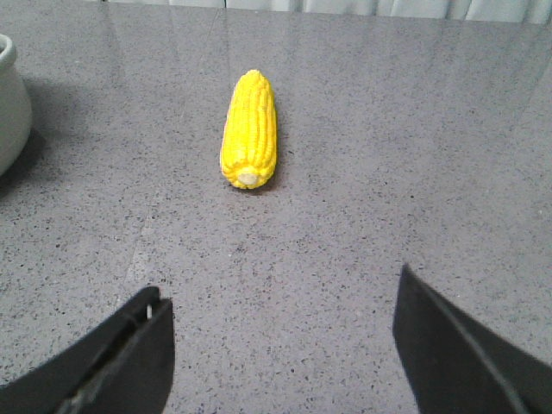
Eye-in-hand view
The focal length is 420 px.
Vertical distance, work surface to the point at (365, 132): 0 inches
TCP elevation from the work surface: 7 inches
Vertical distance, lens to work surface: 11 inches
